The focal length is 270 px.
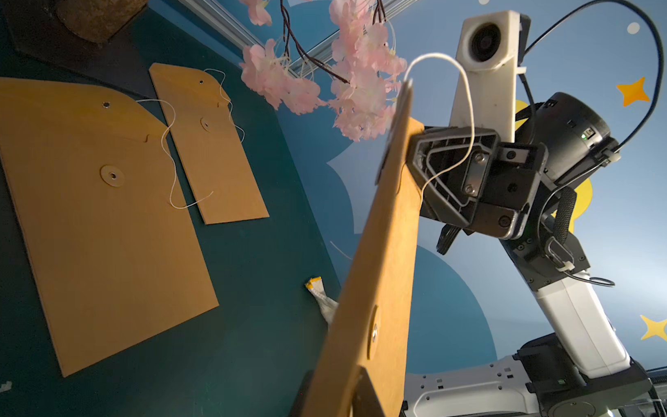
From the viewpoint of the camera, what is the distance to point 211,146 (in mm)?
467

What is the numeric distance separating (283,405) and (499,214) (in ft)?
1.310

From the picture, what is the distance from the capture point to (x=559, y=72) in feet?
2.036

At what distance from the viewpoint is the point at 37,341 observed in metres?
0.207

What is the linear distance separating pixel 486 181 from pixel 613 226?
67.1cm

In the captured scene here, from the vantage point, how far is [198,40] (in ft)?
1.791

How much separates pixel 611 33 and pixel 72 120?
944 mm

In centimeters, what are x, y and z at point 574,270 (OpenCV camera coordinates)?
(24.6, 5.9, 27.5)

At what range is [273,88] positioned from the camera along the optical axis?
31.9cm

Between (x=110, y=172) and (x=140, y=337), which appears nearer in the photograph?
(x=140, y=337)

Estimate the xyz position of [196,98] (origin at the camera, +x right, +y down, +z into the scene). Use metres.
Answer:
(-0.234, -0.175, 0.478)

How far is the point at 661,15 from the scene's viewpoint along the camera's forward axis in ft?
1.842

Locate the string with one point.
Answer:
(434, 55)

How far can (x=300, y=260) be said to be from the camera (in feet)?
1.986

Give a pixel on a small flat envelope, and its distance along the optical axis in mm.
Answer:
(208, 154), 454 mm

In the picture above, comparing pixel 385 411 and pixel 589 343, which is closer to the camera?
pixel 385 411

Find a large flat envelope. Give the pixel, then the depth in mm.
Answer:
(98,223), 272 mm

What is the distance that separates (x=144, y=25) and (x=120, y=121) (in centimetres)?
20.7

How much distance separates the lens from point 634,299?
600mm

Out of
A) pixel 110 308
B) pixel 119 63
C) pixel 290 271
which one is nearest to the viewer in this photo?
pixel 110 308
